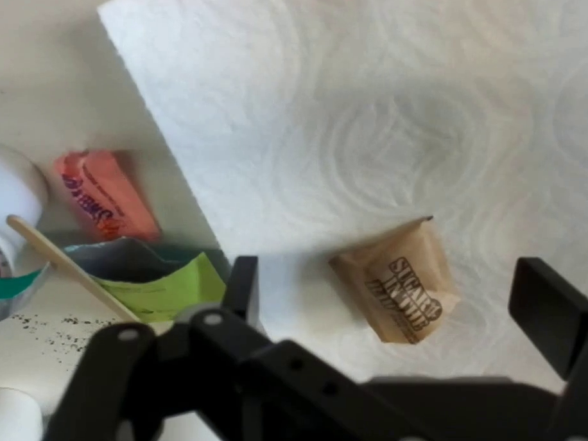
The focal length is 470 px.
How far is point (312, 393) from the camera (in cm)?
8.3
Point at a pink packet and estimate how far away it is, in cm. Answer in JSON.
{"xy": [104, 195], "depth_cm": 18.5}
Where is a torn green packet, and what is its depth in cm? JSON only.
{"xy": [163, 287], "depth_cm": 19.0}
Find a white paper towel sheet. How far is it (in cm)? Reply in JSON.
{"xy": [368, 106], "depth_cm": 16.4}
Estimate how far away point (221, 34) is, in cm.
14.7
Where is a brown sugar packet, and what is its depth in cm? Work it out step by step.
Pixel: (400, 287)
Opposite edges: (357, 306), (449, 267)
Apparent size = √((449 − 357)² + (306 − 267)²) = 100 px
True size ≈ 4.3 cm
Depth = focal length × true size / apparent size = 470 × 4.3 / 100 = 20.2 cm
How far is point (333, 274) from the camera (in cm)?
20.8
